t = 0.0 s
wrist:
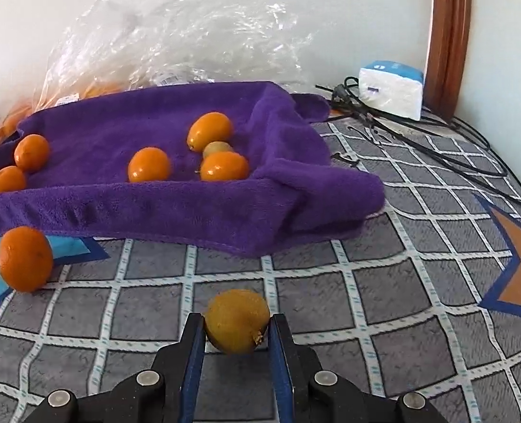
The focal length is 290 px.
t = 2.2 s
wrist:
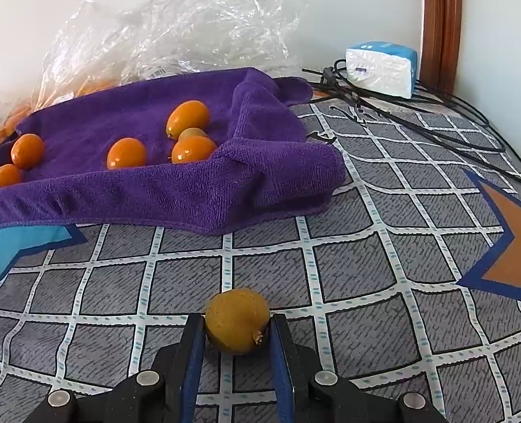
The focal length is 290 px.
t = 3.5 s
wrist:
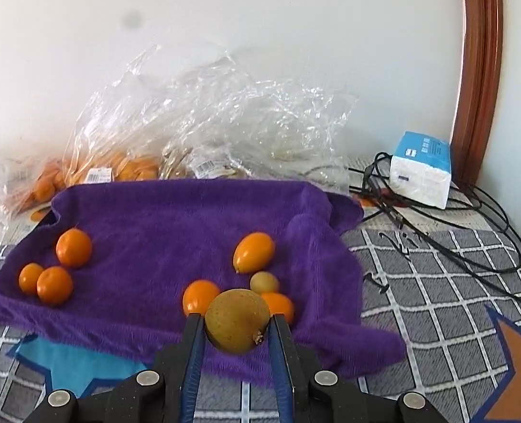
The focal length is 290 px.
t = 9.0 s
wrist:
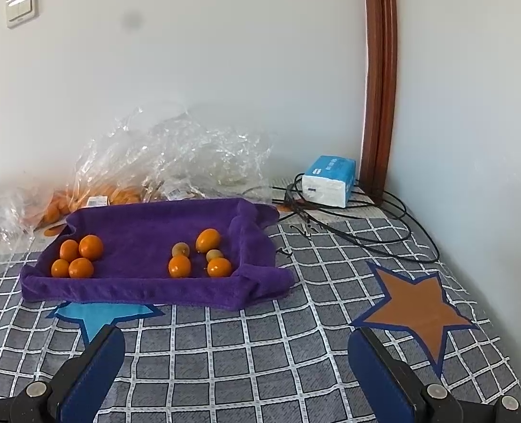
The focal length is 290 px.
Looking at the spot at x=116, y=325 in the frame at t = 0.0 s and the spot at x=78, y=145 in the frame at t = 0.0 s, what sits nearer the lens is the spot at x=116, y=325 in the frame at t = 0.0 s.
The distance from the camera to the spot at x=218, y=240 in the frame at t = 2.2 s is one hundred sixty-four millimetres.
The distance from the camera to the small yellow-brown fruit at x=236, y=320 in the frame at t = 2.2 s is one hundred one millimetres.
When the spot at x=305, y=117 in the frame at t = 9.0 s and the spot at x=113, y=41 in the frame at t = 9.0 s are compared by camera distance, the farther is the spot at x=305, y=117 in the frame at t = 9.0 s.
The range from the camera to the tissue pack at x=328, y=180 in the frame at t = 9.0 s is five hundred fifty-two millimetres.
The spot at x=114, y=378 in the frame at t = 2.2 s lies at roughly one hundred four millimetres from the camera.
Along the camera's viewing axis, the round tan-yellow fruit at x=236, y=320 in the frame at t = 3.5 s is one hundred three millimetres out.
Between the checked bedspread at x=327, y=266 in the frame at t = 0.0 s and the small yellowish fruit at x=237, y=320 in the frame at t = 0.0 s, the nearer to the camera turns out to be the small yellowish fruit.
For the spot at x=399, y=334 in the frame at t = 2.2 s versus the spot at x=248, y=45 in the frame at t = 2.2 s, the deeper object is the spot at x=248, y=45 in the frame at t = 2.2 s.
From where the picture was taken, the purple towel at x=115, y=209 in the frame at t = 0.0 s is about one hundred sixty-two millimetres away.
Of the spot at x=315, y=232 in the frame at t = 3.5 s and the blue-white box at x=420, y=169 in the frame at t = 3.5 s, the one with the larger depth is the blue-white box at x=420, y=169 in the frame at t = 3.5 s.
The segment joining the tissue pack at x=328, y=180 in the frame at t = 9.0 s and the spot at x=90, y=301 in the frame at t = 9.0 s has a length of four hundred fifty-five millimetres.
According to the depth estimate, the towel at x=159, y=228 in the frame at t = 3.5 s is three hundred twenty-three millimetres from the camera.
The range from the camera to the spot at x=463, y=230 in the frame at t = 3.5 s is three hundred sixteen millimetres.
